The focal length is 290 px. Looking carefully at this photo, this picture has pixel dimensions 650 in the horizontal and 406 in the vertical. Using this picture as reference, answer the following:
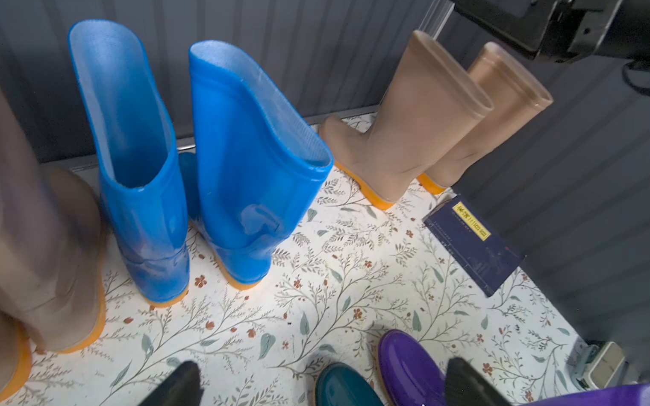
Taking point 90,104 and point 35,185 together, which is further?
point 35,185

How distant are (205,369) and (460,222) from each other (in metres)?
0.554

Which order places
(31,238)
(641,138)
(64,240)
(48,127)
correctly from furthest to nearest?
(641,138)
(48,127)
(64,240)
(31,238)

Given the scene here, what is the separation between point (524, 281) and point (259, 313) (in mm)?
566

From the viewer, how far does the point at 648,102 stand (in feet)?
1.557

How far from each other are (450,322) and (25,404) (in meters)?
0.571

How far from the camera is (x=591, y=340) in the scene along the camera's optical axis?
2.038 ft

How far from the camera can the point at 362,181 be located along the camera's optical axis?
595 mm

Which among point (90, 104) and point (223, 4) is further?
point (223, 4)

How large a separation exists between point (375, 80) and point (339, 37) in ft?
0.694

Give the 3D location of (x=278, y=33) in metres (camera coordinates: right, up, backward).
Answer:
(-0.083, 0.281, -0.513)

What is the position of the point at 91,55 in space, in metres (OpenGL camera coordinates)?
(-0.182, 0.108, -0.223)

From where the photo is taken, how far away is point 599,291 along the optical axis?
58.8 centimetres

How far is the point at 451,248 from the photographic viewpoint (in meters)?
0.596

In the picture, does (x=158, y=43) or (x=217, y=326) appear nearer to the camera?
(x=217, y=326)

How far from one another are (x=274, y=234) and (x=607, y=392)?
30.0 centimetres

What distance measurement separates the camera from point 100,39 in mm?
227

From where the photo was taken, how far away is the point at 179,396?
0.261ft

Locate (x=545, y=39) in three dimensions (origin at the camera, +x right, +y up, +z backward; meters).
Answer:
(0.140, 0.097, -0.186)

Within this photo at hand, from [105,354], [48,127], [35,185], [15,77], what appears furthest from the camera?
[48,127]

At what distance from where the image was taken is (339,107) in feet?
2.554

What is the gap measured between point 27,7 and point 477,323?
761 mm

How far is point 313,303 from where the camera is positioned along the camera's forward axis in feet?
1.451
